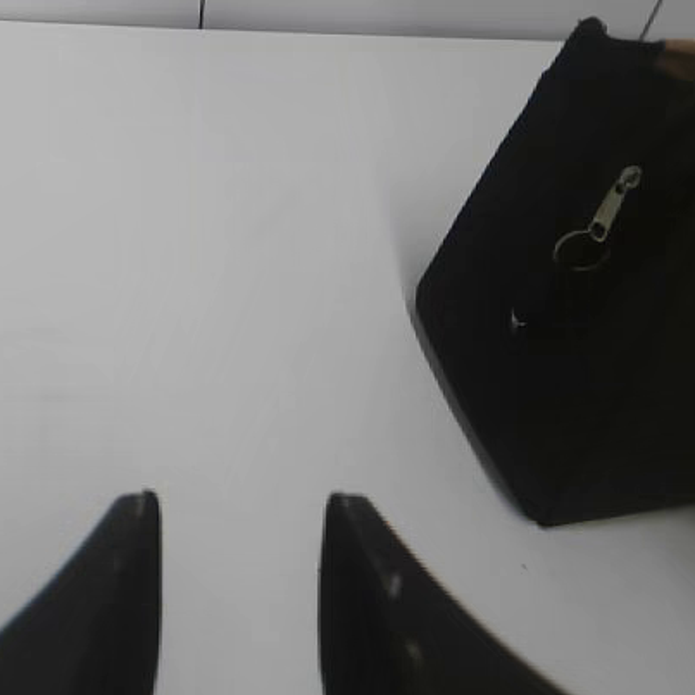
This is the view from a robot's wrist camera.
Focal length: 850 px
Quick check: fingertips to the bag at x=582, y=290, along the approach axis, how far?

0.260m

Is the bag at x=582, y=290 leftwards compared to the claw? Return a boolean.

false

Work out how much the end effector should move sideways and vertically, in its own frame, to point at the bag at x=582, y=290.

right 0.154m / down 0.045m

